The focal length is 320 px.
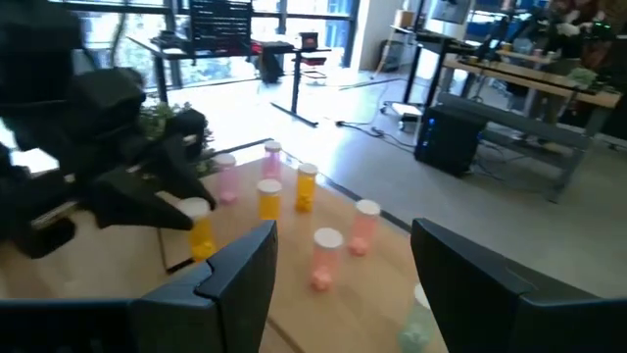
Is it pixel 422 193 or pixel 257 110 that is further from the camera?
pixel 257 110

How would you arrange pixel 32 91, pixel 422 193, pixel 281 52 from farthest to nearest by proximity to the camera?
1. pixel 281 52
2. pixel 422 193
3. pixel 32 91

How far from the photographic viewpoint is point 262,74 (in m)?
4.041

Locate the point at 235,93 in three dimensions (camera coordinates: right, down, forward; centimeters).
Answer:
(-103.7, -102.7, 389.3)

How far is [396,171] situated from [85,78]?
2.571 meters

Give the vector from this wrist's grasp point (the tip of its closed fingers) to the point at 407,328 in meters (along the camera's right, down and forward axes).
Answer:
(0.065, 0.113, 0.165)

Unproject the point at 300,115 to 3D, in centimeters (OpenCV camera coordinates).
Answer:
(-21.6, -67.5, 345.6)

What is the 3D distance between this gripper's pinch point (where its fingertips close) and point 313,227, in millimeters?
289

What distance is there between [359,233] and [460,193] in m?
2.379

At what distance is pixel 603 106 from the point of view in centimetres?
237.3

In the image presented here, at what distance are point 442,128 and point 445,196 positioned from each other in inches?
25.92

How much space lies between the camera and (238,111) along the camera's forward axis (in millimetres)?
3398

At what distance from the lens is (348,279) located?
33.0 centimetres

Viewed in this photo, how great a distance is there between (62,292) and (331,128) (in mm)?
2975

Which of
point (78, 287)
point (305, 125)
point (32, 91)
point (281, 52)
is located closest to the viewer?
point (32, 91)

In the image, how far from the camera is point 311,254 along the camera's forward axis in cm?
35.6

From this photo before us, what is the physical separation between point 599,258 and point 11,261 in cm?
271.1

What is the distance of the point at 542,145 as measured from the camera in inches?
134.04

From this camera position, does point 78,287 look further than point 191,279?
Yes

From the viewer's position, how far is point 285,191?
1.493 feet

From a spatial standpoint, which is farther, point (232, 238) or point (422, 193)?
point (422, 193)

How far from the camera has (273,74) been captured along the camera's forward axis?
13.462 feet

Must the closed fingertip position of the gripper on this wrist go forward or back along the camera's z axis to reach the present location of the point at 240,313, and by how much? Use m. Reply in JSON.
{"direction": "back", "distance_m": 0.039}

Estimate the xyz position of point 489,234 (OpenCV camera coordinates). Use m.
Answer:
(1.106, 0.375, 2.070)

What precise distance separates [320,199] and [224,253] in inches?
14.58

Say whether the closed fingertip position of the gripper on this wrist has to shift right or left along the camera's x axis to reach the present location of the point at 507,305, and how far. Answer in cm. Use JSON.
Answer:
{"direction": "right", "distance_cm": 2.5}

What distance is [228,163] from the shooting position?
0.396m
